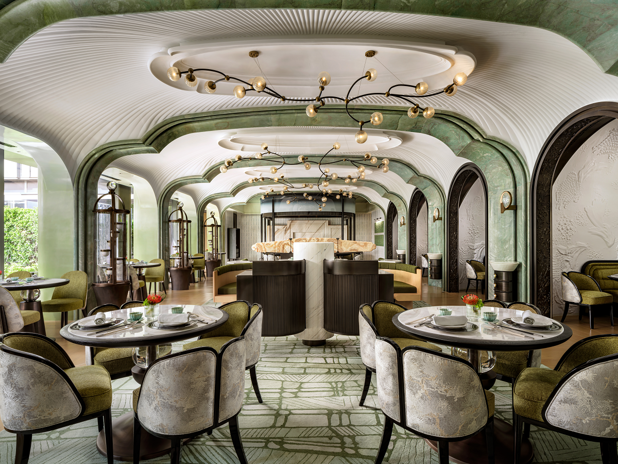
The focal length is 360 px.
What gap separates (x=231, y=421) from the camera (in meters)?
2.21

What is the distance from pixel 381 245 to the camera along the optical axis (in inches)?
735

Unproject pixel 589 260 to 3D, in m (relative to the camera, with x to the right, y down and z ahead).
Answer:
(5.02, 0.50, 6.46)

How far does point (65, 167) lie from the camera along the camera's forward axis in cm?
638

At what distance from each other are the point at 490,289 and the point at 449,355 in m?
5.75

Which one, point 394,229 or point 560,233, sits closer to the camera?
point 560,233

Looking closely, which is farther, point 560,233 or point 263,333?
point 560,233

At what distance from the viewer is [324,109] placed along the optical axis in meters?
5.75

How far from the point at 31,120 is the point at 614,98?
7.82 metres

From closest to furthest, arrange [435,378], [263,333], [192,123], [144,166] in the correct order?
[435,378] < [263,333] < [192,123] < [144,166]

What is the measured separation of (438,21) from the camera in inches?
137

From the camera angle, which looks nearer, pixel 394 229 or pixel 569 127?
pixel 569 127

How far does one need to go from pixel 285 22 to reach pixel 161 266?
739 cm

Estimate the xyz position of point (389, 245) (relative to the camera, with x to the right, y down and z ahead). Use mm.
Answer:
(3844, 651, 17219)

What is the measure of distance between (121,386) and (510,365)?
11.5ft

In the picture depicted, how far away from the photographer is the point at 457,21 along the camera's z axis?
349 cm

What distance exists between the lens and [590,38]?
123 inches

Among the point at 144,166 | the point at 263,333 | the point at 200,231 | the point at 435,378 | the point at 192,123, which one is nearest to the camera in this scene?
the point at 435,378

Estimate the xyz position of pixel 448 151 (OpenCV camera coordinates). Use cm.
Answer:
(327, -187, 844)

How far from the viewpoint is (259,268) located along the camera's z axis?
478 centimetres

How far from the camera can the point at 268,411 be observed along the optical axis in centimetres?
302

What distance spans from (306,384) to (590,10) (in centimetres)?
404

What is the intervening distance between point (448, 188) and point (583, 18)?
7.00m
